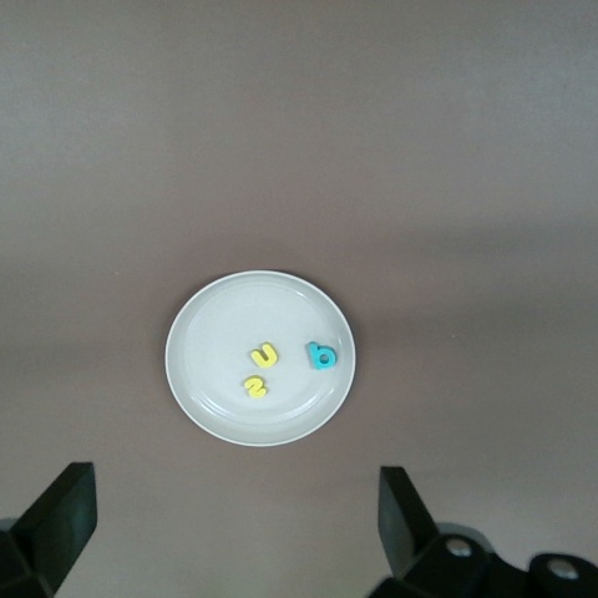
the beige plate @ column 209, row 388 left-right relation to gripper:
Left
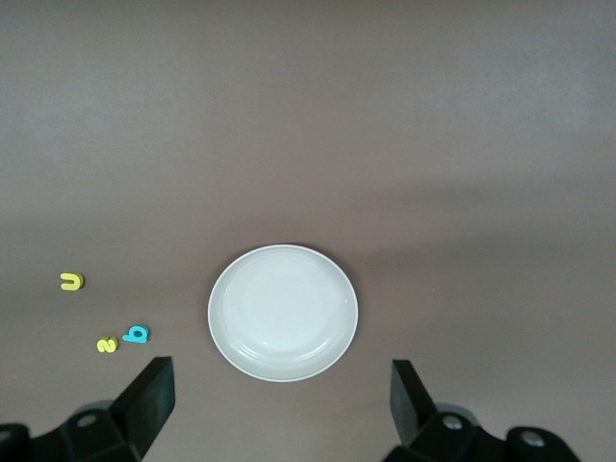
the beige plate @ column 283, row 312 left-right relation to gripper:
Left
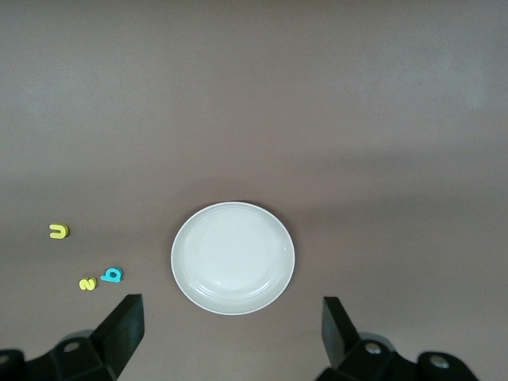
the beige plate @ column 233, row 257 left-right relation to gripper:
Left
